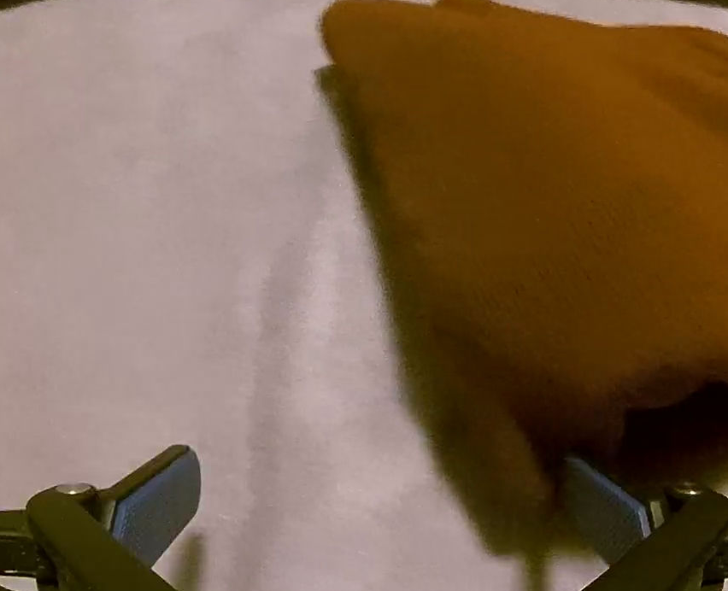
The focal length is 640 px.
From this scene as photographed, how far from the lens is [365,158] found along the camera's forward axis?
0.927 ft

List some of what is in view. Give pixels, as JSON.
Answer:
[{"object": "rust-brown garment", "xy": [624, 214]}]

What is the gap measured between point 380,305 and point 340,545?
0.090 m

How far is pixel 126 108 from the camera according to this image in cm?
31.1

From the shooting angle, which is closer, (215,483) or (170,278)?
(215,483)

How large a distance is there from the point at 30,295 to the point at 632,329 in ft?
0.699

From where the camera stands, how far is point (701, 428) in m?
0.180

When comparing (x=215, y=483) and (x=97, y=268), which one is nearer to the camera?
(x=215, y=483)

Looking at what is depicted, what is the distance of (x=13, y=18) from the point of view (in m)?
0.391

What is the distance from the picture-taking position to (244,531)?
0.168m

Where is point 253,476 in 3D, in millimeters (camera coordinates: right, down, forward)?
(-33, 53, 182)

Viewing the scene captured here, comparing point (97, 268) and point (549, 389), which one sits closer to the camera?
point (549, 389)

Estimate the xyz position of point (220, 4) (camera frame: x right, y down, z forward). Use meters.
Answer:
(-0.097, -0.195, 0.391)

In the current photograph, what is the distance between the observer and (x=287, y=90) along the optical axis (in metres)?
0.321

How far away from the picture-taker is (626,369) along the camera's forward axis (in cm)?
14.7

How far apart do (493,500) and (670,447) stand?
0.058 metres

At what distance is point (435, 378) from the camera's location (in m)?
0.204

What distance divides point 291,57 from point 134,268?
0.552 ft
